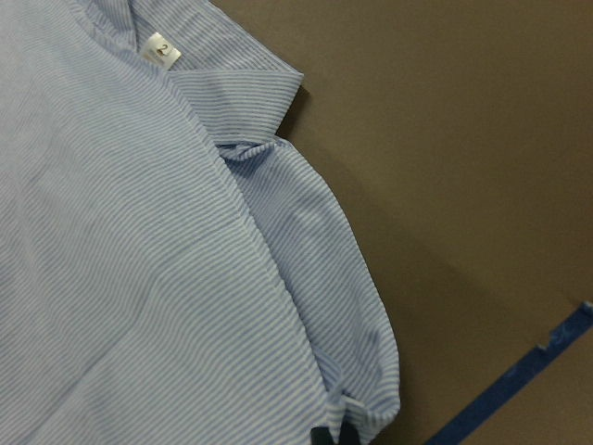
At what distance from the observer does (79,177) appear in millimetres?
232

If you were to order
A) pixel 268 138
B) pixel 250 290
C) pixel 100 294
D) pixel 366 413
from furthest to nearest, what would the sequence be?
1. pixel 268 138
2. pixel 100 294
3. pixel 250 290
4. pixel 366 413

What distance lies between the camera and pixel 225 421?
0.173m

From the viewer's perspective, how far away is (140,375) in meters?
0.195

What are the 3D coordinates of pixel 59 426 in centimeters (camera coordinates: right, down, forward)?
(-11.5, 9.9, 20.6)

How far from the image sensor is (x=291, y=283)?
0.701 feet

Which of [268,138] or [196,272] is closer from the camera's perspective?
[196,272]

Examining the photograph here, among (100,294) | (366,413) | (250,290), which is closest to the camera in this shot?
(366,413)

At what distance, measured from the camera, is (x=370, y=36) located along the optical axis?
255 millimetres

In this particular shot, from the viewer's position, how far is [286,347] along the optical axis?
174mm

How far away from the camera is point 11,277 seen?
24.0cm

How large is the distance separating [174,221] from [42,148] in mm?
108

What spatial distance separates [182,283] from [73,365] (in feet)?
0.247

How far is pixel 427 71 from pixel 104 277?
0.208 m

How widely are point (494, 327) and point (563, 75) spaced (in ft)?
0.468

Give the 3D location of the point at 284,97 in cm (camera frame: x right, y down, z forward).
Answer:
(-0.7, -7.1, 24.7)

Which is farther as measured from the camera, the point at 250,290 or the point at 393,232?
the point at 393,232

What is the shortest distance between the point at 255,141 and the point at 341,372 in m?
0.132

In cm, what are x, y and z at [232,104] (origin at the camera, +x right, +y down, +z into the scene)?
(-3.8, -6.8, 24.8)

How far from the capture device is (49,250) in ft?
0.764

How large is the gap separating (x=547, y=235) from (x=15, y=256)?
0.945ft

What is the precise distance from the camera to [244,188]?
0.242 metres

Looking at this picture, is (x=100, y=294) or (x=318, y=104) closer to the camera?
(x=100, y=294)
